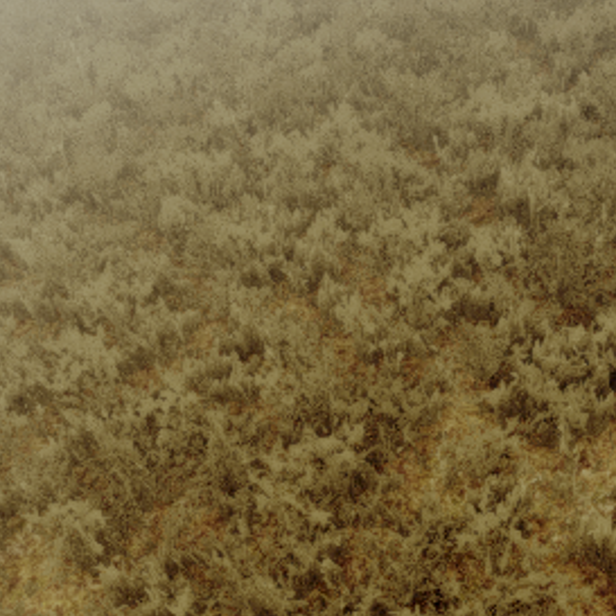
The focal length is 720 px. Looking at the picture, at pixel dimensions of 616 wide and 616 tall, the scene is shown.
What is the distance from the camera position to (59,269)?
6.01 metres

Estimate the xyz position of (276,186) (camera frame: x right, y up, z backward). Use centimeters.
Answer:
(-31, 109, -659)

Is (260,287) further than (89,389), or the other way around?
(260,287)

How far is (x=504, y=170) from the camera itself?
615 centimetres

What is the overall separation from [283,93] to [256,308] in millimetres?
2990

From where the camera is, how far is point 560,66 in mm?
7800

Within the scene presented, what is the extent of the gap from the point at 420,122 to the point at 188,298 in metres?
2.99

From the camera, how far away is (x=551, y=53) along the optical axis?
812 cm

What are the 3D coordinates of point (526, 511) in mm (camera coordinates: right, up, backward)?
(1216, -1154, -4133)

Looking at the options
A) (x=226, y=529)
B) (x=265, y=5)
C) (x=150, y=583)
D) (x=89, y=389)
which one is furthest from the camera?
(x=265, y=5)

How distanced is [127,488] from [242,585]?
0.90 meters

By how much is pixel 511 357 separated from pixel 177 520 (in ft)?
7.60

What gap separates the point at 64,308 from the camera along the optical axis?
569cm

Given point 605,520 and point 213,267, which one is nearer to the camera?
point 605,520

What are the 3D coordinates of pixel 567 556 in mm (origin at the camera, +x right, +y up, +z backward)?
(1350, -1316, -3870)

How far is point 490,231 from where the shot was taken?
5.64 meters

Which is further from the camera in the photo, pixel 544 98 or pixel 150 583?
pixel 544 98

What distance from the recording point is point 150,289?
5490mm

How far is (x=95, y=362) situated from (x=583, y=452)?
3.13 metres

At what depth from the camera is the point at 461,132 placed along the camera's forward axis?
22.6 ft

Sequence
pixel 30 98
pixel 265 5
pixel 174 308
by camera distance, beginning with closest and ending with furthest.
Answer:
pixel 174 308, pixel 30 98, pixel 265 5

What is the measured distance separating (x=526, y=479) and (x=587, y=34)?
577 cm

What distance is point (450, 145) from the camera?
6887 mm
